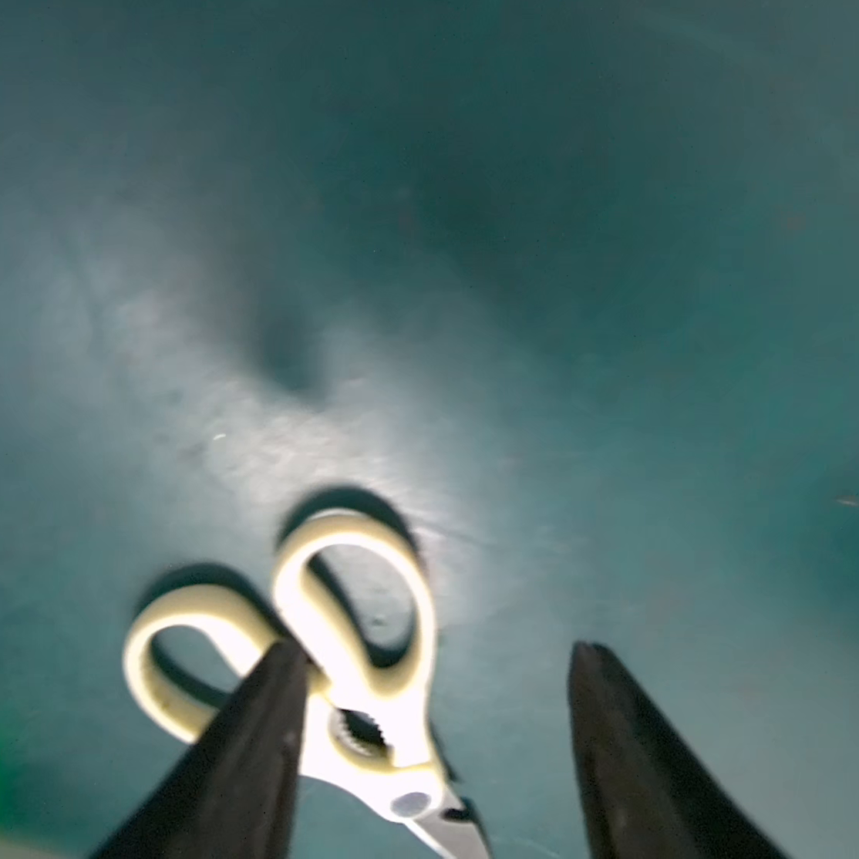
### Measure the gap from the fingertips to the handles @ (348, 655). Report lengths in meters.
0.062 m in a straight line.

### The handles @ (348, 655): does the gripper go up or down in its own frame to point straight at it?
It's down in the gripper's frame.

